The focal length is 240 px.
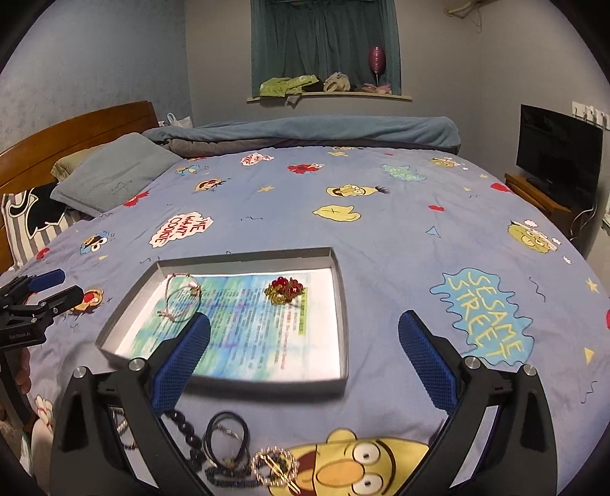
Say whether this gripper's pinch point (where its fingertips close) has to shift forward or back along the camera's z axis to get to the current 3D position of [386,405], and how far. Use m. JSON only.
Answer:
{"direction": "forward", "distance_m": 0.028}

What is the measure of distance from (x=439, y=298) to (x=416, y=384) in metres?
0.128

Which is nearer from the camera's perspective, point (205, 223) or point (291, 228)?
point (291, 228)

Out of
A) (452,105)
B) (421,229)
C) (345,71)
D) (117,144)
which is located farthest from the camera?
(345,71)

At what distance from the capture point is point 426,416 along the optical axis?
140 mm

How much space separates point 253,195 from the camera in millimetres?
620

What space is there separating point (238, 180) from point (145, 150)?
74.8cm

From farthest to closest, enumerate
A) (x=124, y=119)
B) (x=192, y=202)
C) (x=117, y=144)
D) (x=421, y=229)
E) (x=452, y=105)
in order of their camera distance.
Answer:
(x=452, y=105)
(x=124, y=119)
(x=117, y=144)
(x=192, y=202)
(x=421, y=229)

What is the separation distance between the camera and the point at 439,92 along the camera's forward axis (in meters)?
1.630

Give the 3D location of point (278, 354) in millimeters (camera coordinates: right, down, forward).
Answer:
(-23, 105, 220)

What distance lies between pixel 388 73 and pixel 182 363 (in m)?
2.716

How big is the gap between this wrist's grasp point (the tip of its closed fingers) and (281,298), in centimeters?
16.5

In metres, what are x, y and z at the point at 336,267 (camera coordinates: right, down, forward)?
(0.042, 0.021, 0.287)

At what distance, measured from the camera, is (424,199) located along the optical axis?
19.84 inches

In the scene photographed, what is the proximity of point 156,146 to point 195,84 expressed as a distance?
144.0 cm

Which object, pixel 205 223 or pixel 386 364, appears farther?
pixel 205 223

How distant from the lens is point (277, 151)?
3.532ft

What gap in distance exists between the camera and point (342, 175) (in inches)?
27.45

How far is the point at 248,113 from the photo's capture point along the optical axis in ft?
6.751

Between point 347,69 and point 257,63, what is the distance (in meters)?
1.091

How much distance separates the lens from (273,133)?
110.6 cm

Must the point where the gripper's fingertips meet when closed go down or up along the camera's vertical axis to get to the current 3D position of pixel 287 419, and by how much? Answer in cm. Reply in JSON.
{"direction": "down", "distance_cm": 10.9}

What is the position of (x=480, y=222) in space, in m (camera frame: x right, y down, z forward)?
(0.387, -0.060, 0.397)

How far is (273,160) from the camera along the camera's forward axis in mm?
937

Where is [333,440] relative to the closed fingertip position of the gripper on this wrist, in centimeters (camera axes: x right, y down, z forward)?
(2.4, 12.0, 1.5)

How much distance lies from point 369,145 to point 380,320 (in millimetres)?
1038

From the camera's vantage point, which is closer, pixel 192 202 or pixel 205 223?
pixel 205 223
